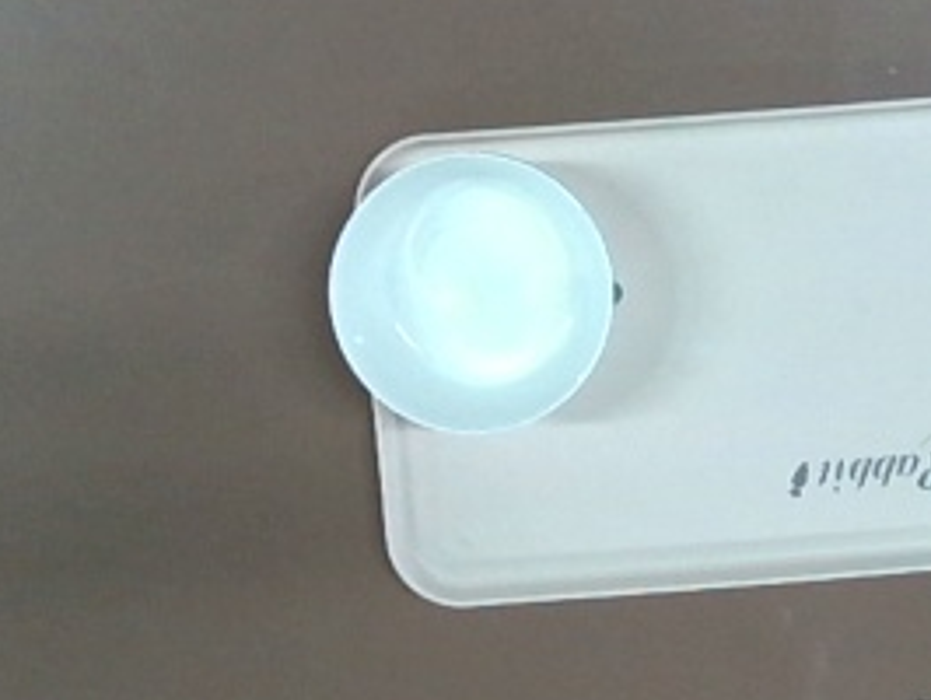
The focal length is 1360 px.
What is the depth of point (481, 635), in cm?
63.8
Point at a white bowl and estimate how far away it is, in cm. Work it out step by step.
Pixel: (470, 278)
Endpoints: (330, 294), (614, 294)
Size in pixels = 614 − 330 = 284 px
Real size ≈ 12.0 cm
Depth = focal length × real size / size in pixels = 1360 × 12.0 / 284 = 57.5 cm
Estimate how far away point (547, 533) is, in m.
0.63
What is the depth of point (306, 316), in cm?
62.3
